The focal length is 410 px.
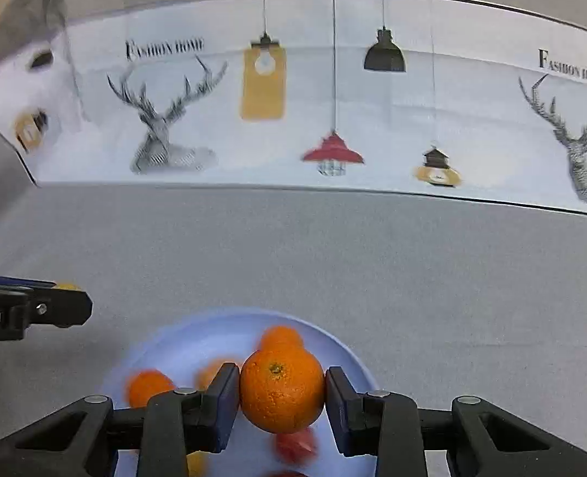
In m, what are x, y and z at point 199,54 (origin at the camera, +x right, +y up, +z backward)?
(-0.137, 0.278, -0.557)

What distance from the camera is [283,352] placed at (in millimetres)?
146

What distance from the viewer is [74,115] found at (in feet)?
1.947

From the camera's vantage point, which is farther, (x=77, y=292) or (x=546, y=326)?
(x=546, y=326)

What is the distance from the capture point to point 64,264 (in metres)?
0.404

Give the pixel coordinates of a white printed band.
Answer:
(342, 105)

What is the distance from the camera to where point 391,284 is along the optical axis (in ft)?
1.202

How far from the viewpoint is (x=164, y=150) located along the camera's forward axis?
55.8 cm

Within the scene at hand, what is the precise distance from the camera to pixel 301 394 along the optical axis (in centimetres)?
13.3

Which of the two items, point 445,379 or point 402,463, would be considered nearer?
point 402,463

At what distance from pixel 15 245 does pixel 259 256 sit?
0.315 metres

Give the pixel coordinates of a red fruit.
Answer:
(295,448)

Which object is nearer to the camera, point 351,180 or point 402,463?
point 402,463

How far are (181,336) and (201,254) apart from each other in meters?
0.118

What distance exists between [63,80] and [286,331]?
0.573m

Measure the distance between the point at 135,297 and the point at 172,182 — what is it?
0.647ft

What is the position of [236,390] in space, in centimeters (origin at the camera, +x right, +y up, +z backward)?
(-1.9, -4.9, -12.6)

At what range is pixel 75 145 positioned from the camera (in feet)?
1.893

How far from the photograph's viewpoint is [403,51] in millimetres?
511
